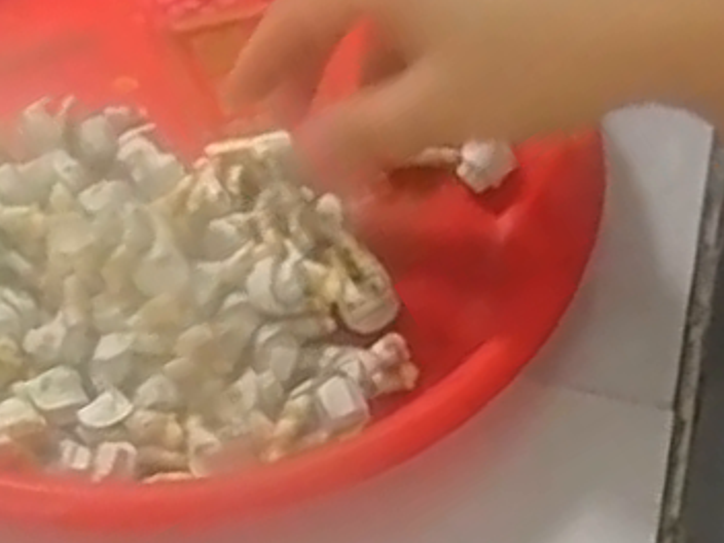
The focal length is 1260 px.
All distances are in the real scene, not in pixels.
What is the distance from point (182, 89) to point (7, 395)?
160 millimetres

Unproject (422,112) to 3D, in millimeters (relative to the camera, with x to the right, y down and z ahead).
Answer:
(16, -44, 359)

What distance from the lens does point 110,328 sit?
15.24 inches

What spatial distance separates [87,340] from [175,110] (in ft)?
0.417

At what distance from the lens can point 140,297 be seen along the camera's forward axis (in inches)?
15.27

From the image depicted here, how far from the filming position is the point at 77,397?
1.217 ft

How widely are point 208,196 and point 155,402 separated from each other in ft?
0.253

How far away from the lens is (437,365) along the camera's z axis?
0.400 metres

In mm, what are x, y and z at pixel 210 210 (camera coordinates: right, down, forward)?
(-49, -20, 407)

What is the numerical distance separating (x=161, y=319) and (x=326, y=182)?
0.088 m

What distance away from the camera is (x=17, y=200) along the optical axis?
1.345 ft

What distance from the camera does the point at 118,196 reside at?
1.339 feet

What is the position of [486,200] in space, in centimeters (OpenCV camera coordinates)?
(4.1, -2.4, 44.3)

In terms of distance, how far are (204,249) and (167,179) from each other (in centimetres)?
2.8

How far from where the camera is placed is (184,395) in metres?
0.367

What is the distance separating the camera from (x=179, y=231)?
1.310ft

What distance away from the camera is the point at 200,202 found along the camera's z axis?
1.330 ft
